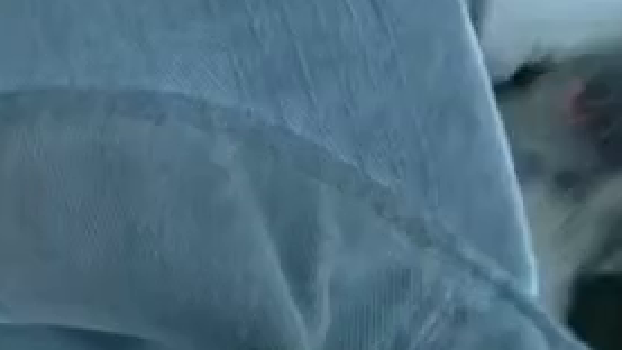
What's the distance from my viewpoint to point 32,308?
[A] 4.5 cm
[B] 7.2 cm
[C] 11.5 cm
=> C
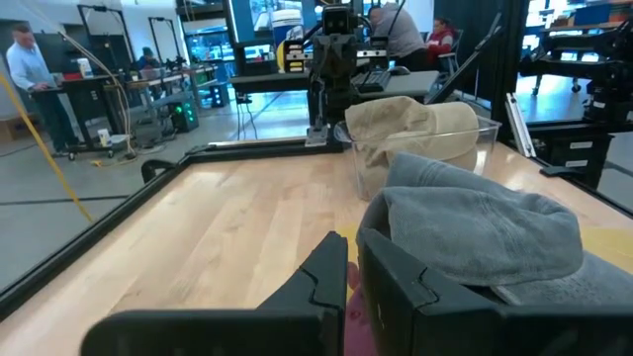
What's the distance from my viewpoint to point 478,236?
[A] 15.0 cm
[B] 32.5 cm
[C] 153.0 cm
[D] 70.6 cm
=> A
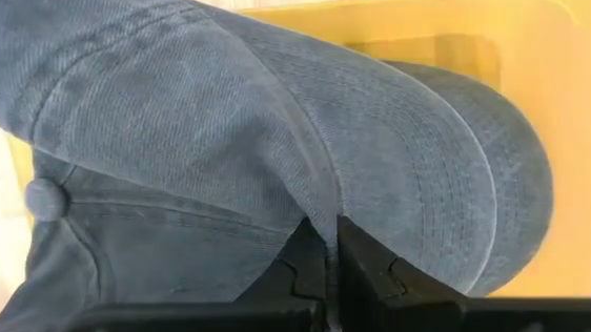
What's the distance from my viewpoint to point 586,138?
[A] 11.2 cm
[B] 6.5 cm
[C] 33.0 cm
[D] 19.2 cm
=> D
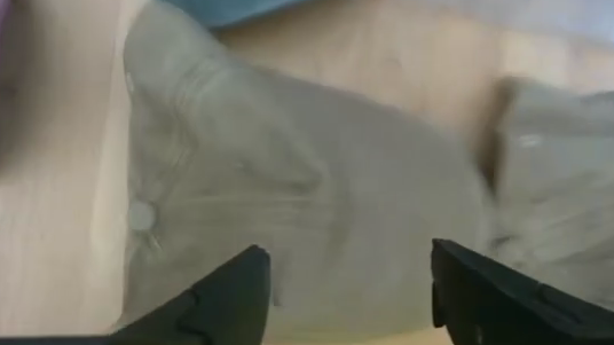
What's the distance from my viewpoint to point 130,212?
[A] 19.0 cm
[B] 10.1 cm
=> A
